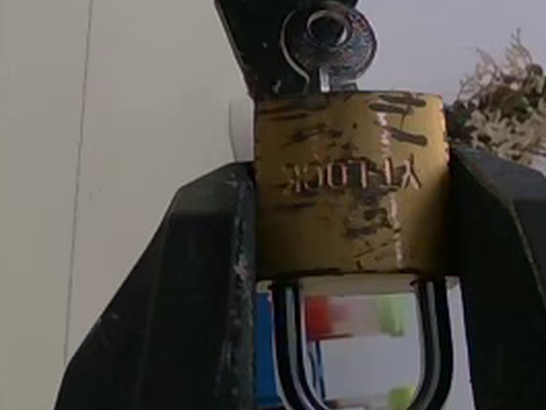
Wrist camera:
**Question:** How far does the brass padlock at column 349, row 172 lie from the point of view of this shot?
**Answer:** 95 mm.

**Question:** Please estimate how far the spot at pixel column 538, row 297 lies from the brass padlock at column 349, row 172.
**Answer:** 31 mm.

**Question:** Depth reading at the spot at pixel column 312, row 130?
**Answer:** 97 mm.

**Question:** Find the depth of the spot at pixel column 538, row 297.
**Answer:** 70 mm.

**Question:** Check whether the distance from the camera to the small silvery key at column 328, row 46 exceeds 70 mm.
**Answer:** Yes.

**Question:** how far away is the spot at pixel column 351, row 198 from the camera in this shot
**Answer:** 94 mm.

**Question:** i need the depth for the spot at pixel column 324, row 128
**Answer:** 97 mm.

